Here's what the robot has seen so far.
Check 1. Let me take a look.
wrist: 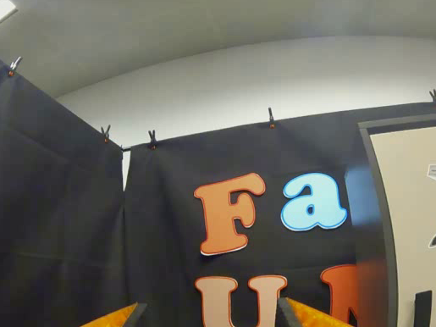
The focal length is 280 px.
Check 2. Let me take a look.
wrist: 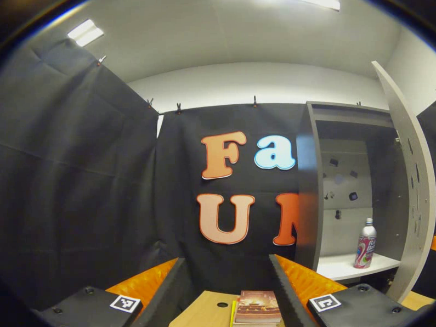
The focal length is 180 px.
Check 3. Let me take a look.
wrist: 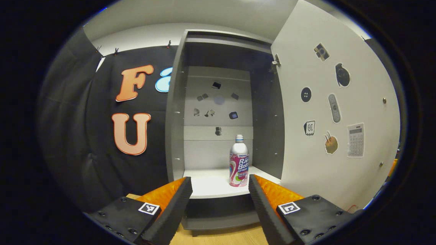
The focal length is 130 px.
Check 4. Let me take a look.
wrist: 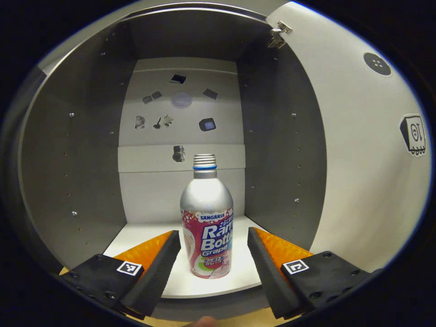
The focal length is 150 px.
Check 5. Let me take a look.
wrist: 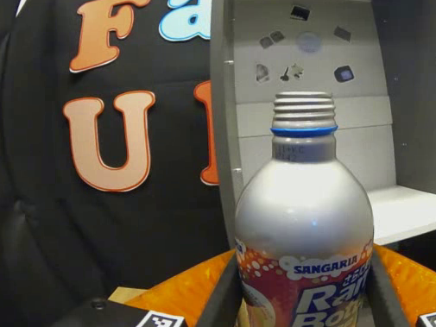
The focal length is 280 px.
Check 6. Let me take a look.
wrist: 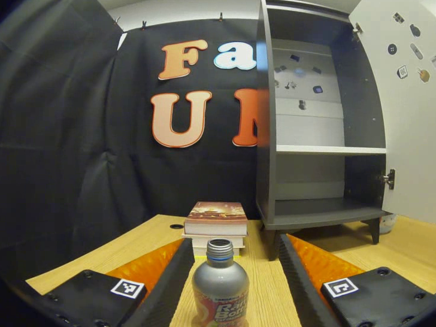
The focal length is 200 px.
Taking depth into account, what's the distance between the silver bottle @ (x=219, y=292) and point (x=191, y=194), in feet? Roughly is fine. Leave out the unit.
2
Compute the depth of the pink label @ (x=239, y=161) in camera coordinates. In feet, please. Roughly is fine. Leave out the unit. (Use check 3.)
1
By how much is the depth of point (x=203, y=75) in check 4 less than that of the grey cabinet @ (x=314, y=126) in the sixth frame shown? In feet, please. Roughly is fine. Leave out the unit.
1
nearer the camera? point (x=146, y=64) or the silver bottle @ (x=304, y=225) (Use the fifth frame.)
silver bottle @ (x=304, y=225)
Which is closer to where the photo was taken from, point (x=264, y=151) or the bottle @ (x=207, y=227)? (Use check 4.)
bottle @ (x=207, y=227)
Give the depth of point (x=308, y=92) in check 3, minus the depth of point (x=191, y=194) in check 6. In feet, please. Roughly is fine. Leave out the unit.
-2
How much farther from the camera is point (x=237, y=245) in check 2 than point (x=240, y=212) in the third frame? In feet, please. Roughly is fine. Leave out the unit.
1
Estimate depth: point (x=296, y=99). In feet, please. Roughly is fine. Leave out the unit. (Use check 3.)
1
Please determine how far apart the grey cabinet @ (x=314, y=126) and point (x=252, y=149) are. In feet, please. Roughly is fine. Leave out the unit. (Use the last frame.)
1
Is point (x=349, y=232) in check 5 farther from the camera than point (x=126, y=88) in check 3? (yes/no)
No
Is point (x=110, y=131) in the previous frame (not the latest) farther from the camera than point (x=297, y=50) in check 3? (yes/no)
Yes
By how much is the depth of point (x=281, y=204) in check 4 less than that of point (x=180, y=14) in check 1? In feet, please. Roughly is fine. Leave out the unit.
4
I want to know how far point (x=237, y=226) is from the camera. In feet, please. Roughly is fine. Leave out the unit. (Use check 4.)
1
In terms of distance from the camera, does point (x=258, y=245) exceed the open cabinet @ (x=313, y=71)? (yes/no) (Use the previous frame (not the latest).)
No
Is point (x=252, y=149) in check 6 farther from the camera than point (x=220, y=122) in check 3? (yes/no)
Yes
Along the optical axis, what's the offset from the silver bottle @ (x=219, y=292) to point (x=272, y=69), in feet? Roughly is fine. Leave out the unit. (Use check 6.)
1
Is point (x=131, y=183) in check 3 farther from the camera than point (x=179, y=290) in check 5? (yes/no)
Yes
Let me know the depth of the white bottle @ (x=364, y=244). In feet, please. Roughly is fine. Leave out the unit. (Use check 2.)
1
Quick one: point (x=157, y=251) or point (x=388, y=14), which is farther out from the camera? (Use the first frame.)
point (x=388, y=14)
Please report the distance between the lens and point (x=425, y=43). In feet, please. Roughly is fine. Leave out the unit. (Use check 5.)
1
